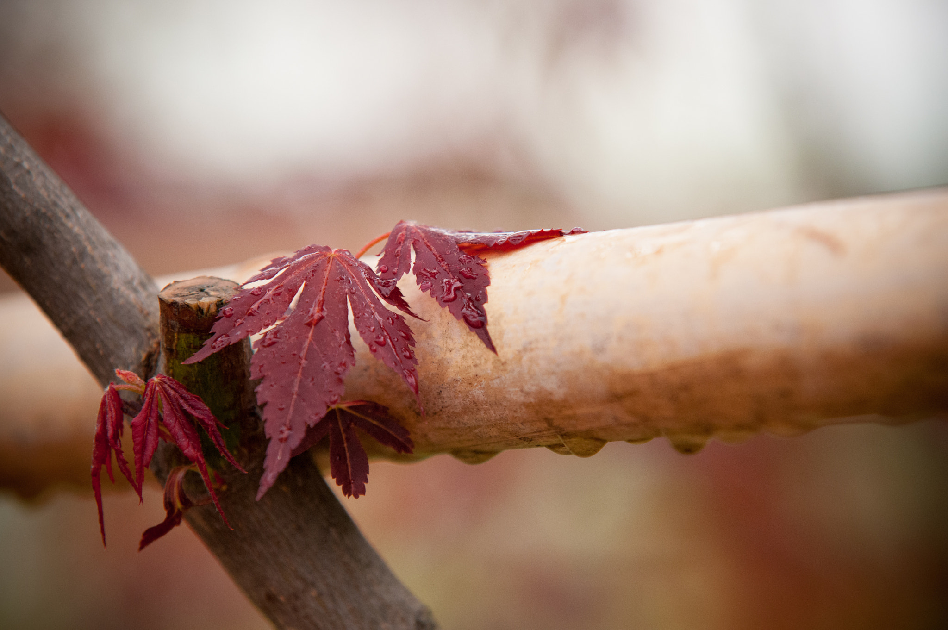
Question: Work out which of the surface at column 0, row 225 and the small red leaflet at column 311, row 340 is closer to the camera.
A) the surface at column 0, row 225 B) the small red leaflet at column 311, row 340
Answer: B

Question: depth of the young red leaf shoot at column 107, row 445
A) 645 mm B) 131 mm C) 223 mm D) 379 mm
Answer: B

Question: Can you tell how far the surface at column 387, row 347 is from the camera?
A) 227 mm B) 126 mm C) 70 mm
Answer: B

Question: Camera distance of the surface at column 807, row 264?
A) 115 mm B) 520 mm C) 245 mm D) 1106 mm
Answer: A

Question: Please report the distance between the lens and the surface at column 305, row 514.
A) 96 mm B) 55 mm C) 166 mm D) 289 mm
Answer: C

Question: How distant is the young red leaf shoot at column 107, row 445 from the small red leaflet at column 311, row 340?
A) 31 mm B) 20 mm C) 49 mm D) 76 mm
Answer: C

